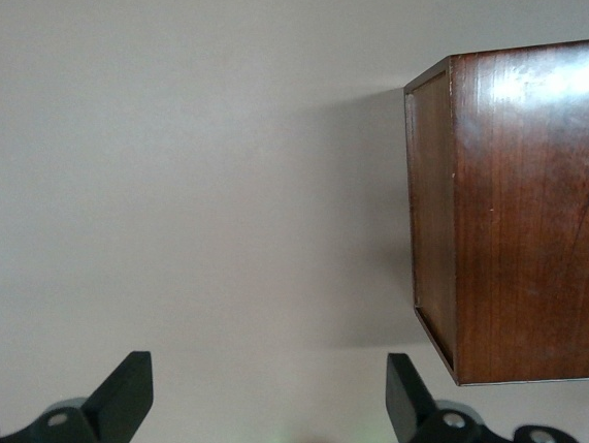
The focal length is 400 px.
(1) Where along the depth axis is the spot at pixel 335,318, counting from the camera?
A) 105.6 inches
B) 25.5 inches
C) 214.6 inches
D) 51.9 inches
Solution: B
(2) The spot at pixel 191,394 is how far from the camera?
A) 27.2 inches
B) 45.5 inches
Solution: A
(3) How far is the spot at pixel 431,299 to the spot at pixel 138,93?
A) 20.5 inches
B) 9.0 inches
C) 13.6 inches
Solution: A
(4) Of the spot at pixel 138,93 and the spot at pixel 439,211, which has the smaller depth?
A) the spot at pixel 138,93
B) the spot at pixel 439,211
Solution: B
(5) Which lies at a shorter distance from the camera: the spot at pixel 506,166 or the spot at pixel 431,299?
A) the spot at pixel 506,166
B) the spot at pixel 431,299
Solution: A
(6) In three-dimensional space, how far apart are the spot at pixel 506,166 and the spot at pixel 439,211?
A) 2.0 inches
B) 5.8 inches
C) 3.4 inches
D) 9.8 inches
Solution: C
